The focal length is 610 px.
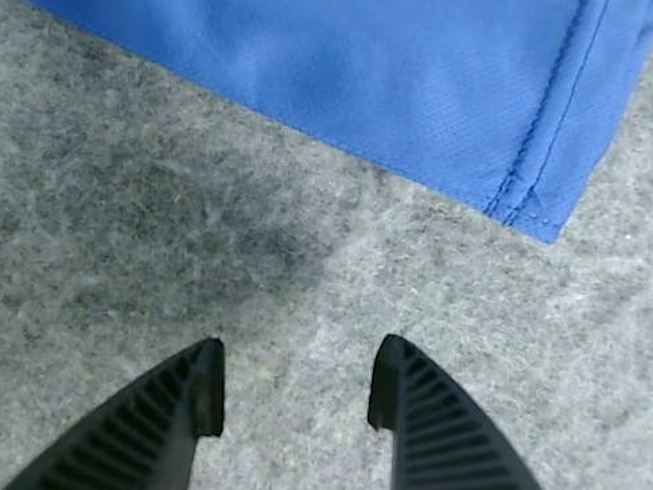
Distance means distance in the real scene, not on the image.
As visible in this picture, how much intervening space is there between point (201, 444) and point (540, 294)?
0.317 ft

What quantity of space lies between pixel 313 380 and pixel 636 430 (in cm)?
8.5

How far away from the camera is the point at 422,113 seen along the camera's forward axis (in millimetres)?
159

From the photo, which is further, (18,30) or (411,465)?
(18,30)

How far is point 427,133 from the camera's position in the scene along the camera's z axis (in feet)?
0.52

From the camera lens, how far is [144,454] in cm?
9.3

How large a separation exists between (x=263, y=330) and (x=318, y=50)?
74mm

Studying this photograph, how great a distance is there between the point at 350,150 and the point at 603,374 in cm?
8.9

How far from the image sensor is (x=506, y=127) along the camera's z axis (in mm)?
160

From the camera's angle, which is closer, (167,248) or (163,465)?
(163,465)

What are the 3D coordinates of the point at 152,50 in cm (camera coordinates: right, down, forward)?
(-4.5, -5.0, 15.4)

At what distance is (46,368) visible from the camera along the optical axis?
150 mm

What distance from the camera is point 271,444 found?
155 millimetres

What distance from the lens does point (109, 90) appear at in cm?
15.9

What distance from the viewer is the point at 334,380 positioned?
15.9 cm

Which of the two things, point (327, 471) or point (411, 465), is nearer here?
point (411, 465)

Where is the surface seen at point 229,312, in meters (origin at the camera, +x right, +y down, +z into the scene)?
(-0.025, 0.018, 0.157)

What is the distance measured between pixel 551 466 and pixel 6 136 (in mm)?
165

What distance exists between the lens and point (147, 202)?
157 mm

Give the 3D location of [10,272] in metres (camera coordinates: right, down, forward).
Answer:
(-0.081, 0.007, 0.151)
